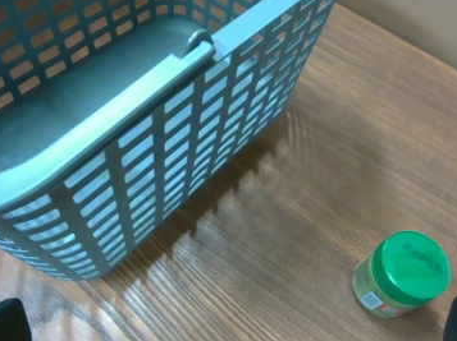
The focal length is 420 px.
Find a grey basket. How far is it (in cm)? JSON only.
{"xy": [60, 75], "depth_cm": 52.6}
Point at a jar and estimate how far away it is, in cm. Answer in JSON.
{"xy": [401, 276], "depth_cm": 37.1}
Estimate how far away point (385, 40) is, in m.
0.668
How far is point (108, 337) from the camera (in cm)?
39.8
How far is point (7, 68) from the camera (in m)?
0.464
